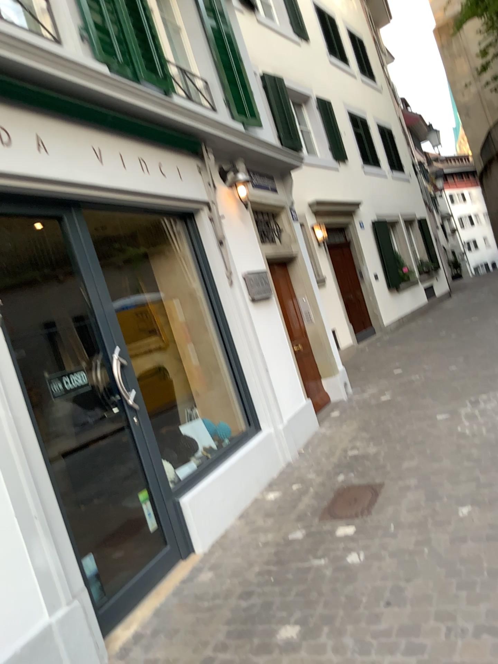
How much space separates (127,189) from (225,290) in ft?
4.54

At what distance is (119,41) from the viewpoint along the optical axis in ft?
13.9

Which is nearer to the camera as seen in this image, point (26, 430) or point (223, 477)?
point (26, 430)

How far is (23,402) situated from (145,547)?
1.34 metres

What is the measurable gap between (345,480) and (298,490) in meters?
0.36

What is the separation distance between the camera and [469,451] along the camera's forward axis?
3.86 metres

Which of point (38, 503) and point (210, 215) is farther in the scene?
point (210, 215)

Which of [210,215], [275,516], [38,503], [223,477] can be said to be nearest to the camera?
[38,503]

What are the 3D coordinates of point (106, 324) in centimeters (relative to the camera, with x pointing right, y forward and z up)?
(-90, 348, 4)

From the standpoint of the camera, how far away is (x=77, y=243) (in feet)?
11.2

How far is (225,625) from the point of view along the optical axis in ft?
8.62

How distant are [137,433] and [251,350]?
1657mm

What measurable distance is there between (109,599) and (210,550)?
78 centimetres

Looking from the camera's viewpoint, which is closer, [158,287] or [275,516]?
[275,516]

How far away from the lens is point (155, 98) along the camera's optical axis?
4.08m

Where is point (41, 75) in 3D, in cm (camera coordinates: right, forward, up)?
(-115, 304, 140)

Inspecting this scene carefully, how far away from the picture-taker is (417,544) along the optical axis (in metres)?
2.85

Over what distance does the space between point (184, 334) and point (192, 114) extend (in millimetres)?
1861

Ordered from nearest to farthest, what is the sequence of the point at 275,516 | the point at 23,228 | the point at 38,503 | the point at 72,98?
the point at 38,503
the point at 72,98
the point at 275,516
the point at 23,228

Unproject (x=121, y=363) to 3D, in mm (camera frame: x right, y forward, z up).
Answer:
(-810, 3498, -209)

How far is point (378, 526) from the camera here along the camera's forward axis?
125 inches

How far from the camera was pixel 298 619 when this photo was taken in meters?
2.50

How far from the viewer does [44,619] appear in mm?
2402
